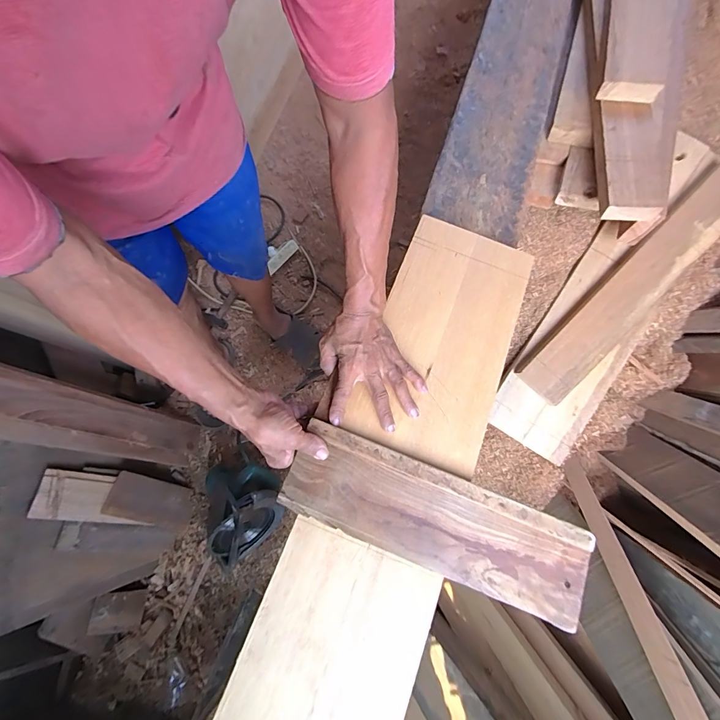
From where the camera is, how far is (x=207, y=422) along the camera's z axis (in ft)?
3.610

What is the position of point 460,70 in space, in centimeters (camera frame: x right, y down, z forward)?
(42.4, -122.6, 156.2)

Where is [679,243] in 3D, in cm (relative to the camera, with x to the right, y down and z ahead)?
(68.2, -24.9, 78.7)

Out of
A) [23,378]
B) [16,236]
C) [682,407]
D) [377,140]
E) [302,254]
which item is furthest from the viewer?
[302,254]

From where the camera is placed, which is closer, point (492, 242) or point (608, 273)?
point (492, 242)

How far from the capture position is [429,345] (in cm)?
55.8

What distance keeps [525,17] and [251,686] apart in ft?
4.245

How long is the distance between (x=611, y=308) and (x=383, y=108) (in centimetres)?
69.1

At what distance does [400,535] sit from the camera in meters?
0.466

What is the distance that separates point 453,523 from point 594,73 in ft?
3.084

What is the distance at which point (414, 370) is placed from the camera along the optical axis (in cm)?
53.4

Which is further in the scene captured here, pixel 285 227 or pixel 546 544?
pixel 285 227

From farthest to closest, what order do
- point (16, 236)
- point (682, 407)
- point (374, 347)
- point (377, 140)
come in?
point (682, 407) → point (374, 347) → point (377, 140) → point (16, 236)

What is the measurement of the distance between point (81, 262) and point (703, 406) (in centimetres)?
104.3

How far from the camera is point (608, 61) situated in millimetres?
707

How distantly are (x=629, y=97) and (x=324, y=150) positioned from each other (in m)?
1.031

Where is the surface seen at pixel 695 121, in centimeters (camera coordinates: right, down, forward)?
(85.4, -60.8, 93.9)

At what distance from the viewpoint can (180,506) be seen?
1025 millimetres

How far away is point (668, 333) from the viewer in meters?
0.858

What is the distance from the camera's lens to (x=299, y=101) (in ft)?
4.930

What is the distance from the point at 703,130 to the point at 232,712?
1.491 m

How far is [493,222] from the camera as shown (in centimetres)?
66.9

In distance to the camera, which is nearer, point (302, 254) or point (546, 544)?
point (546, 544)
